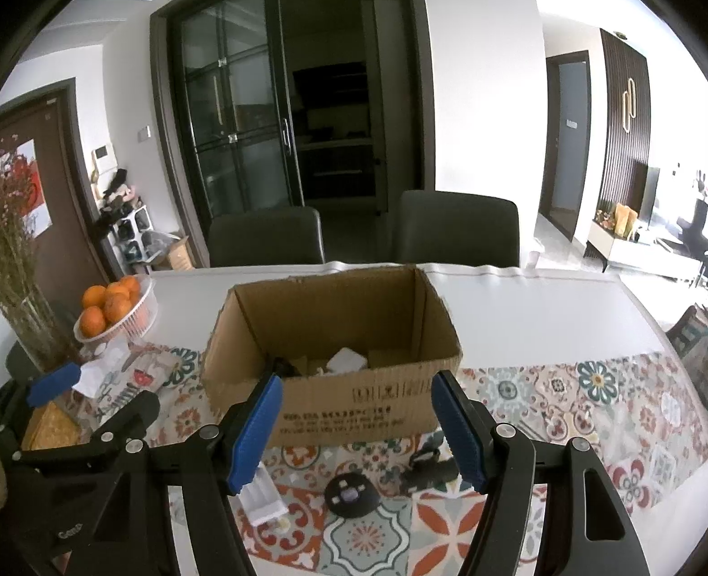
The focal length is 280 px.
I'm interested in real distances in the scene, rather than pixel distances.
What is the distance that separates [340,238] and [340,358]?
2.117 meters

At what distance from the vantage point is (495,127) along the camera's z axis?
1058 millimetres

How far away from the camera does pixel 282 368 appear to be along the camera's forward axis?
365 millimetres

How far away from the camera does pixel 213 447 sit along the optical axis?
0.221ft

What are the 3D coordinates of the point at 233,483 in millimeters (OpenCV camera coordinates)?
(-35, 55, 59)

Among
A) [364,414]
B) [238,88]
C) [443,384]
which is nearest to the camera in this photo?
[443,384]

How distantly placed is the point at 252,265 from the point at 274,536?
0.659m

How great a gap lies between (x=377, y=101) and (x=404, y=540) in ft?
5.579

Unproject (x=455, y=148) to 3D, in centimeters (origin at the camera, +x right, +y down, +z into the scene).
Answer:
(48.8, -67.8, 116.2)

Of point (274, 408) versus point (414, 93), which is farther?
point (414, 93)

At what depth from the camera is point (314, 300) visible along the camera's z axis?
0.344 m

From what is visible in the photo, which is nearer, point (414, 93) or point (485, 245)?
point (485, 245)

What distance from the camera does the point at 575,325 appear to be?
1.348 ft

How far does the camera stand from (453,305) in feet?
1.632

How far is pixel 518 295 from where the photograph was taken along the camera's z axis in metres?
0.504

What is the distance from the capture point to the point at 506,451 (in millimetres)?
63

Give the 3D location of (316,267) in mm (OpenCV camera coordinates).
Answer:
(-87, -48, 646)

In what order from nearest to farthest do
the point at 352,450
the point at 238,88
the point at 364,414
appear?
the point at 364,414 < the point at 352,450 < the point at 238,88

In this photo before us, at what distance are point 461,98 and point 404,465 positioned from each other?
4.577 ft

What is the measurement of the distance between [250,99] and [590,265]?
9.818ft

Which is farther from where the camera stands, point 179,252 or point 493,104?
point 179,252

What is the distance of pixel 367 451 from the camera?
11.36 inches

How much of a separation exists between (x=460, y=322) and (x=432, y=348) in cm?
18.6
